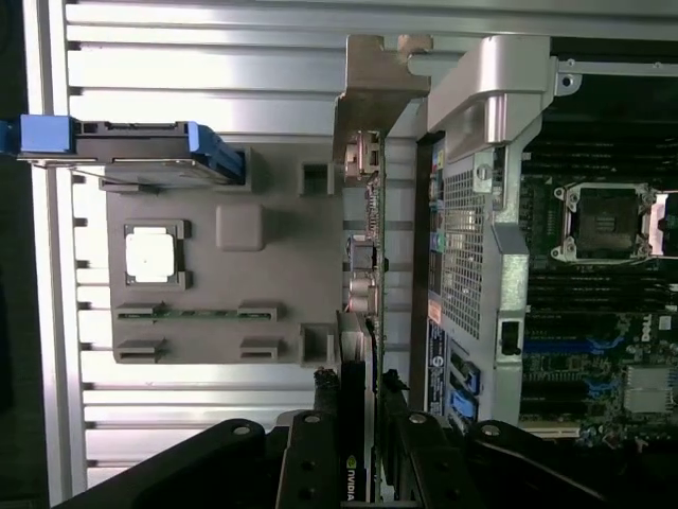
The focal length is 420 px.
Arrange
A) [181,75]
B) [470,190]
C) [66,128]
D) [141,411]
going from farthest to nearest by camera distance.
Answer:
[141,411] > [181,75] > [470,190] > [66,128]

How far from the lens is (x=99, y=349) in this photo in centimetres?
40.3

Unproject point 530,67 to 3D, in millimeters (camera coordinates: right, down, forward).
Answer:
(105, -105, 225)

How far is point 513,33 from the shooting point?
389 mm

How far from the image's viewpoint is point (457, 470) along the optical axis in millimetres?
80

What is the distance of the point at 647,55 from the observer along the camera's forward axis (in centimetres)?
22.9

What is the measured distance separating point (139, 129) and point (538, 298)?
35.6 cm

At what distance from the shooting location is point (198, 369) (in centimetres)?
40.4

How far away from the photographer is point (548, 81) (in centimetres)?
22.8

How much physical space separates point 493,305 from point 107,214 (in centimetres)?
34.1

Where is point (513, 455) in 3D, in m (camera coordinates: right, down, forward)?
(0.038, 0.043, 0.090)

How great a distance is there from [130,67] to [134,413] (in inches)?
12.97

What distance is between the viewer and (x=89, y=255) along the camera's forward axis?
39.3 centimetres

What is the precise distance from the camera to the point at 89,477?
41.3cm

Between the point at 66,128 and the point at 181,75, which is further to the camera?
the point at 181,75

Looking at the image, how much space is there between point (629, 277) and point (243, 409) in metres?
0.39

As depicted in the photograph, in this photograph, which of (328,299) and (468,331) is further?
(328,299)
